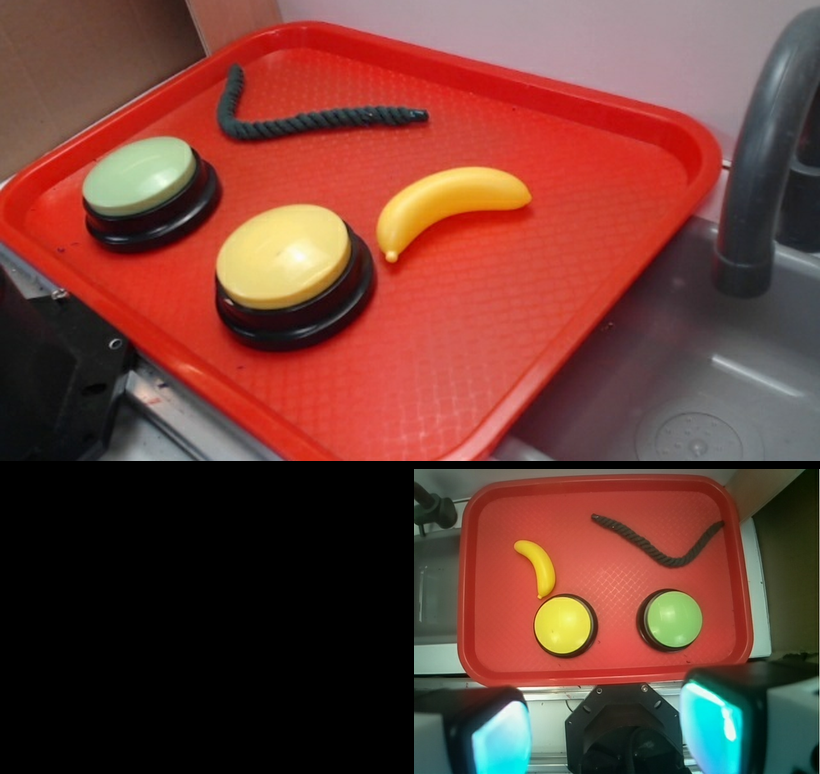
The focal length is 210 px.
the depth at the pale green button at [673, 619]? Roughly is fine.
=> The distance from the camera to the pale green button at [673, 619] is 27 cm.
Is the yellow-topped button at [563, 626] at less than 10 cm from the camera?
=> No.
The yellow banana at [540, 565] is how far from the camera? Roughly is fine.
=> Measured from the camera, the yellow banana at [540, 565] is 29 cm away.
Find the real distance, not the image one, between the yellow-topped button at [563, 626] and the yellow banana at [540, 565]. Roughly is fine.
=> The actual distance between the yellow-topped button at [563, 626] and the yellow banana at [540, 565] is close to 10 cm.
